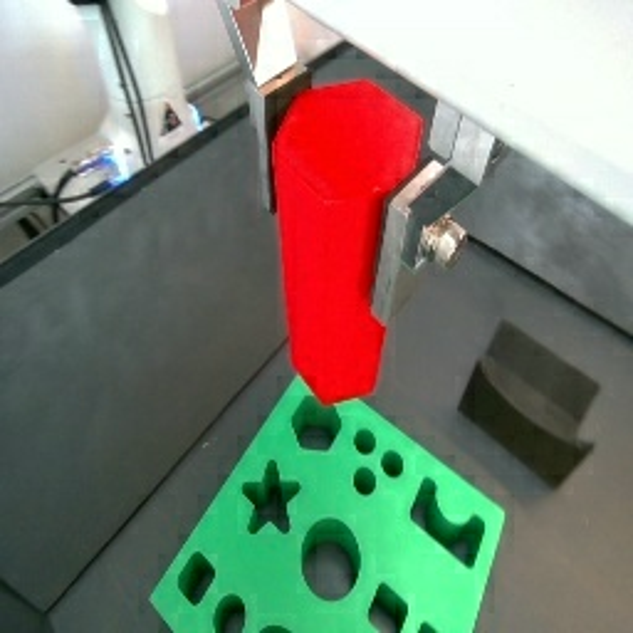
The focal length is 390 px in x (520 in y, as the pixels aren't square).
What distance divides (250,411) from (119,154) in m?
0.390

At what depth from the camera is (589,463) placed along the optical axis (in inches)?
17.10

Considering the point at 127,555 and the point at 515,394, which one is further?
the point at 515,394

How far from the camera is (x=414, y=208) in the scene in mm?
104

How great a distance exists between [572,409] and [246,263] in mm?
415

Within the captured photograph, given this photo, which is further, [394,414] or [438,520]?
[394,414]

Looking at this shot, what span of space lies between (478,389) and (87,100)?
81.7 centimetres

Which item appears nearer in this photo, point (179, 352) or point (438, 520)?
point (438, 520)

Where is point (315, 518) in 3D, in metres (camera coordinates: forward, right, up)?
(0.357, 0.006, -0.138)

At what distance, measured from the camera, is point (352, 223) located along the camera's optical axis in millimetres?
116

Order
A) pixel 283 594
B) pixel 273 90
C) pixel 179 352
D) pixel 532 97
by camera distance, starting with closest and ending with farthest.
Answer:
pixel 532 97
pixel 273 90
pixel 283 594
pixel 179 352

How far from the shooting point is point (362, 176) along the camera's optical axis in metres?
0.114

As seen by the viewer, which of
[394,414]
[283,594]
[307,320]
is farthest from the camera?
[394,414]

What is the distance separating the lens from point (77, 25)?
0.715 m

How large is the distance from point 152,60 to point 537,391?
60.3 cm

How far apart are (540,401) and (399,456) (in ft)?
0.678

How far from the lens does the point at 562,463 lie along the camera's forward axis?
1.303 feet

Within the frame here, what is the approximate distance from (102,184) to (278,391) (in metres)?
0.411

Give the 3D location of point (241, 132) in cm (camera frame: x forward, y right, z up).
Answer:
(48.6, -8.6, 17.7)

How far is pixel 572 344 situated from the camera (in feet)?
1.700

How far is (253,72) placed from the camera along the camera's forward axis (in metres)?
0.127

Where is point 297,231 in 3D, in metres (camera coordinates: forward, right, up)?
(0.132, -0.004, 0.022)

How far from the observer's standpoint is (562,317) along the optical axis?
54.2 cm
